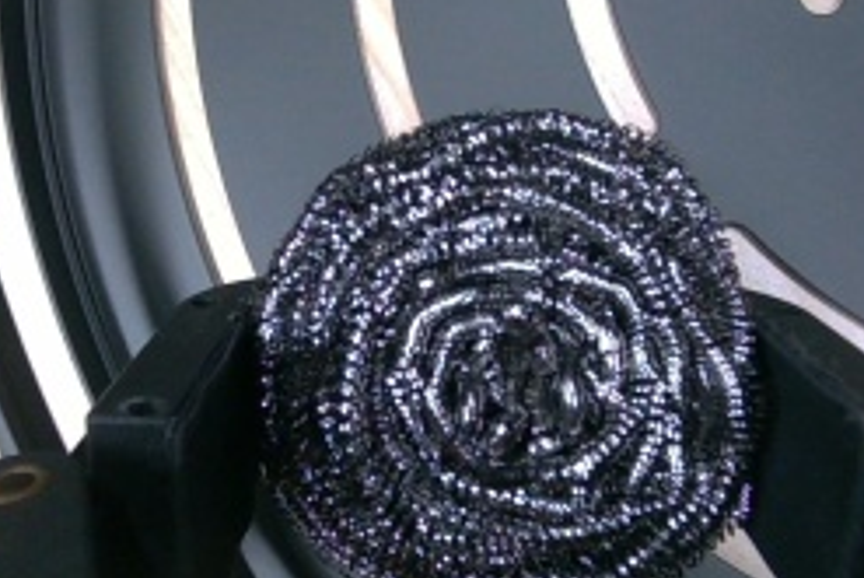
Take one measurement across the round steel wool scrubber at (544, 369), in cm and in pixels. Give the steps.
Physical size ≈ 4.6 cm
Endpoints: (265, 390), (750, 355)
Size in pixels = √((750 - 265)² + (390 - 355)²) = 486 px
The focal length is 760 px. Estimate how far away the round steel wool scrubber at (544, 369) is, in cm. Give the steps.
Depth = focal length · physical size / size in pixels = 760 · 4.6 / 486 = 7.2 cm
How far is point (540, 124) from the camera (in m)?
0.070
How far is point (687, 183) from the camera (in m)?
0.070
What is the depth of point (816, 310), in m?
0.136
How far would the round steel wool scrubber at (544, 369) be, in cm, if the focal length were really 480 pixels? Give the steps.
Depth = focal length · physical size / size in pixels = 480 · 4.6 / 486 = 4.5 cm
